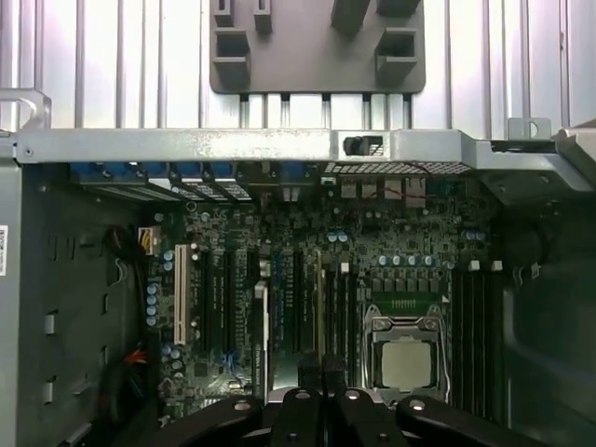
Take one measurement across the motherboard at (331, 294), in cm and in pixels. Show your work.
Actual span ≈ 27.4 cm
Edge pixels: (146, 307), (453, 286)
Span in the image = √((453 − 146)² + (307 − 286)²) = 308 px
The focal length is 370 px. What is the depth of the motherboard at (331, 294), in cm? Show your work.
Distance from the camera = focal length × actual span ÷ span in the image = 370 × 27.4 ÷ 308 = 32.9 cm
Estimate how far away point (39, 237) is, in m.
0.198
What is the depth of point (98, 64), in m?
0.353
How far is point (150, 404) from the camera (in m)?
0.291
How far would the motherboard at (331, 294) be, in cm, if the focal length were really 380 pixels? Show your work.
Distance from the camera = focal length × actual span ÷ span in the image = 380 × 27.4 ÷ 308 = 33.8 cm
